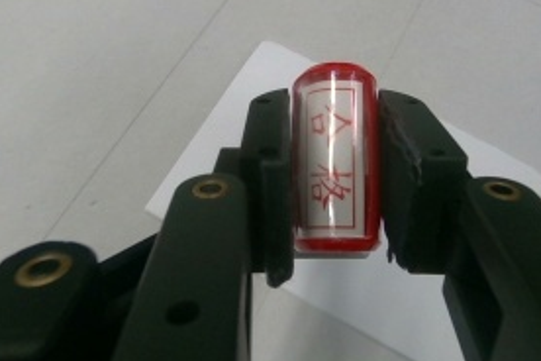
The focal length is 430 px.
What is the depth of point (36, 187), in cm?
18.3
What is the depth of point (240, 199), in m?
0.077
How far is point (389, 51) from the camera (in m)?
0.219
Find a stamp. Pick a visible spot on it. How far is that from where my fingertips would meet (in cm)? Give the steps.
Where the fingertips would meet: at (322, 148), depth ≈ 10.8 cm
Stamp: at (336, 161), depth ≈ 10.3 cm
Forward = object depth − fingertip depth = 10.3 − 10.8 = -0.5 cm
Right of the fingertips ≈ 0.3 cm
Down from the fingertips ≈ 0.3 cm
Total distance = √(forward² + right² + down²) = √((-0.5)² + 0.3² + 0.3²) = 0.7 cm
